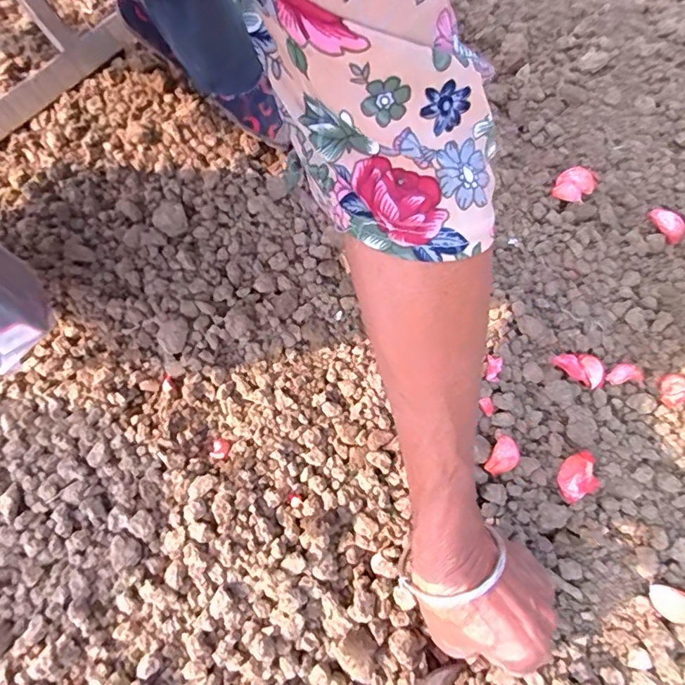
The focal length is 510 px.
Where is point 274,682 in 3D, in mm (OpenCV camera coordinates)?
(-48, 241, 364)

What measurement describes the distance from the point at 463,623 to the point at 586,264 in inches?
12.63

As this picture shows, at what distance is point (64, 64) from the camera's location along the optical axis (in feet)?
1.769

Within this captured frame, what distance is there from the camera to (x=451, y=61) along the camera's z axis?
7.14 inches

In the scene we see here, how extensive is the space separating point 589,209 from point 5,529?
568mm

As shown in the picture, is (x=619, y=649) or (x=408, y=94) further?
(x=619, y=649)

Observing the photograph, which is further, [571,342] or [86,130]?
[86,130]

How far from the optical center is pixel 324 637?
37.4 cm

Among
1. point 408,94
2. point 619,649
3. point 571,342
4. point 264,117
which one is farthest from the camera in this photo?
point 264,117

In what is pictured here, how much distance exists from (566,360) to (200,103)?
0.430 m

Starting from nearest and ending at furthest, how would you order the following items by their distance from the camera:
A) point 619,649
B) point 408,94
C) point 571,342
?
1. point 408,94
2. point 619,649
3. point 571,342

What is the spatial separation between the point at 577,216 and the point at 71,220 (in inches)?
18.95

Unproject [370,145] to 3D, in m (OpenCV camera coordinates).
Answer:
(0.011, -0.080, 0.207)

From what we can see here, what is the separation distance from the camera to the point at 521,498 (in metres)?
0.395

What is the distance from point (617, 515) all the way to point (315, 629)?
0.240 metres

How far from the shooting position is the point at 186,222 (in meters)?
0.483

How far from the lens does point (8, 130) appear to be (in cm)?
52.5

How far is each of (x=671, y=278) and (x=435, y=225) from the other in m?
0.352

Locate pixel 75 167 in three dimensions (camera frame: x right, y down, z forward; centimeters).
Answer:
(-26.6, -17.5, 51.0)

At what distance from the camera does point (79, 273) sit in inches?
18.28

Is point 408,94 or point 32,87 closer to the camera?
point 408,94

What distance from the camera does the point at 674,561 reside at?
0.369m

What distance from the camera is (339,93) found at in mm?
183
